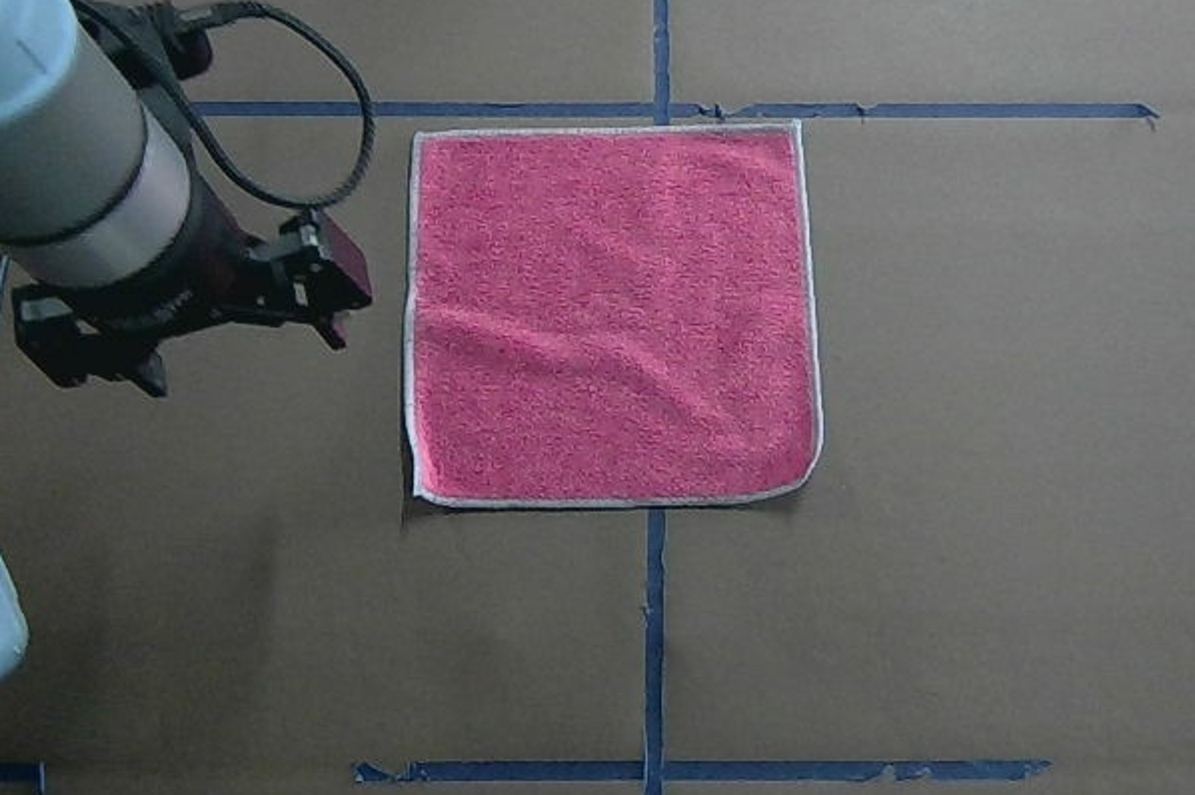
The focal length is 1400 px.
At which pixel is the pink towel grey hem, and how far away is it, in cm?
(598, 316), 84.4 cm
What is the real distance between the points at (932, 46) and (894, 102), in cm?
5.0
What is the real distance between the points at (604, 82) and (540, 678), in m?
0.372
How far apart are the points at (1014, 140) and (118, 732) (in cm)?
63.0
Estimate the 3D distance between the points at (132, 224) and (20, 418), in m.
0.367
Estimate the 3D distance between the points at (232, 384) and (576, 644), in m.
0.257
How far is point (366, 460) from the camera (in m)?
0.819
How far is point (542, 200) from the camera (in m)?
0.870
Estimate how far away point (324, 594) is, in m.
0.789
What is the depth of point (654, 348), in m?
0.835
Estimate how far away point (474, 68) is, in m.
0.906
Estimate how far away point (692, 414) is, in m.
0.822
